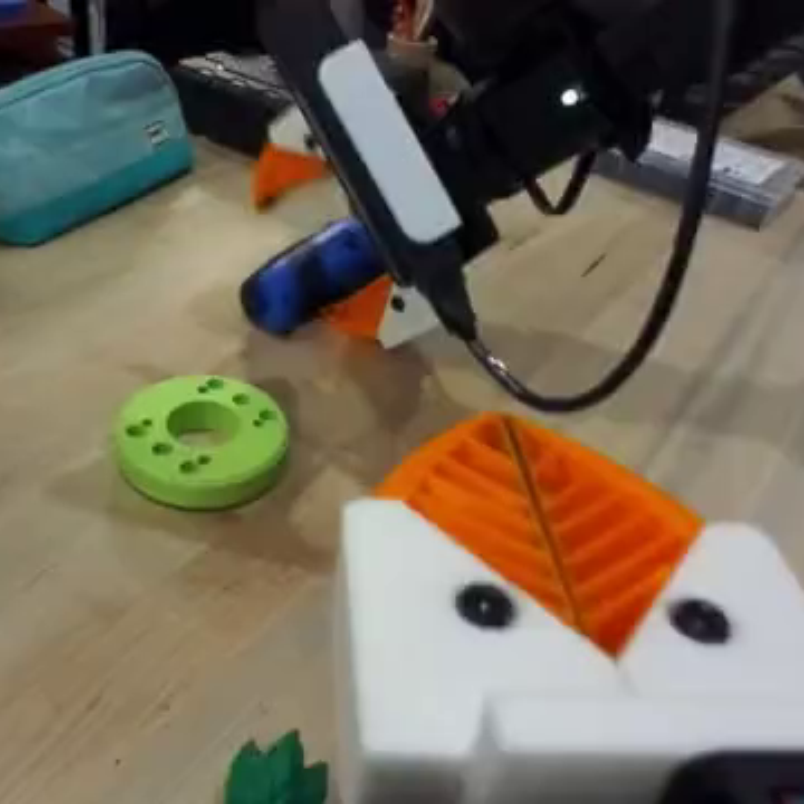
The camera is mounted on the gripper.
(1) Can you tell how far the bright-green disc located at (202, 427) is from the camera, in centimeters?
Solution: About 43.6 cm from the camera.
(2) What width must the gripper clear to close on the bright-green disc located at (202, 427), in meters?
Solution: 0.085 m wide.
